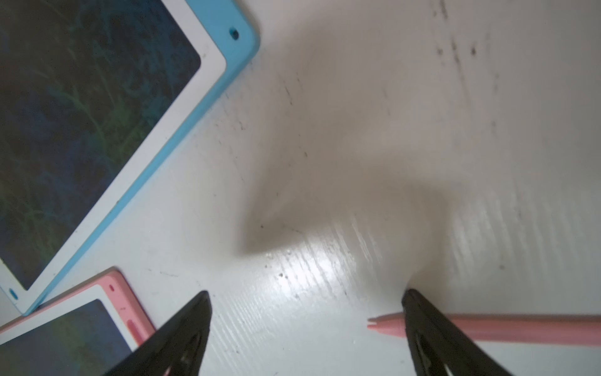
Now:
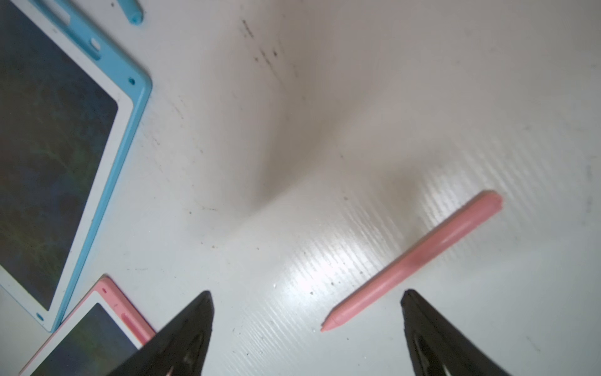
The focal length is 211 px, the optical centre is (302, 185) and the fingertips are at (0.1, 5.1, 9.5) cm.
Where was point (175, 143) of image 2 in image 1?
[269, 134]
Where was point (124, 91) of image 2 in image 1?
[217, 45]
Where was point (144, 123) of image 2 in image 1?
[230, 95]
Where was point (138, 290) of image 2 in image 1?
[156, 297]
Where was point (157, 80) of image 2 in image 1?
[268, 41]
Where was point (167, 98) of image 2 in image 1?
[277, 70]
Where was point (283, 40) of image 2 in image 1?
[493, 36]
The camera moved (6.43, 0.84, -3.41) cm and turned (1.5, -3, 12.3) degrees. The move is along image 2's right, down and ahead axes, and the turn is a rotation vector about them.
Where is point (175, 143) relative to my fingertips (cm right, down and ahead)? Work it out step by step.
In image 1: (269, 134)
Lens distortion: small
Corrected for the turn = (269, 134) rotated by (-1.5, 3, -12.3) degrees = (271, 147)
Parallax in x = 271 - 175 = 96 px
Pixels from centre = 271 - 302 = -31 px
Depth = (focal length * move right - pixels from centre * move ahead) / parallax = (211 * 6.43 - (-31) * (-3.41)) / 96 = (1356.73 - 105.71) / 96 = 1251.02 / 96 = 13.0 cm
Right of the camera ≈ -7.8 cm
Down from the camera ≈ -2.4 cm
Offset = (right, down, depth) - fingertips = (-7.8, -2.4, 13.0) - (0.1, 5.1, 9.5) = (-7.9, -7.5, 3.5) cm
Between the fingers? no
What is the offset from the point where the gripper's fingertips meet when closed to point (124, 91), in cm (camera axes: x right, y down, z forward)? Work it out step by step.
In image 1: (217, 45)
Lens distortion: small
Corrected for the turn = (217, 45) rotated by (-1.5, 3, -12.3) degrees = (205, 75)
Parallax in x = 205 - 124 = 81 px
Pixels from centre = 205 - 302 = -97 px
Depth = (focal length * move right - pixels from centre * move ahead) / parallax = (211 * 6.43 - (-97) * (-3.41)) / 81 = (1356.73 - 330.77) / 81 = 1025.96 / 81 = 12.7 cm
Right of the camera ≈ -10.8 cm
Down from the camera ≈ -5.3 cm
Offset = (right, down, depth) - fingertips = (-10.8, -5.3, 12.7) - (0.1, 5.1, 9.5) = (-10.9, -10.4, 3.2) cm
Between the fingers? no
